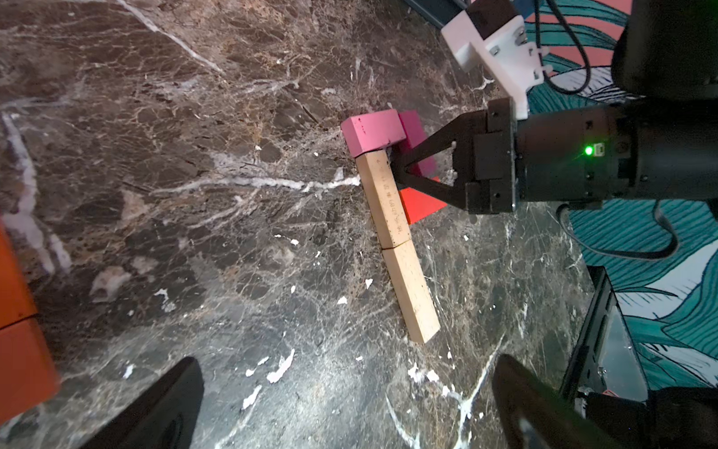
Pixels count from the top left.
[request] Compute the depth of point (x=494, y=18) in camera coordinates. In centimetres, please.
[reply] 20.0
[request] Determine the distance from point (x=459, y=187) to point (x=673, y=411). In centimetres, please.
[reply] 34.6
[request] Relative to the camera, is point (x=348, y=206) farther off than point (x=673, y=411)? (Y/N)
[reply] N
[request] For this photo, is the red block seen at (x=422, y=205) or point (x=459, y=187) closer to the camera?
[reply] point (x=459, y=187)
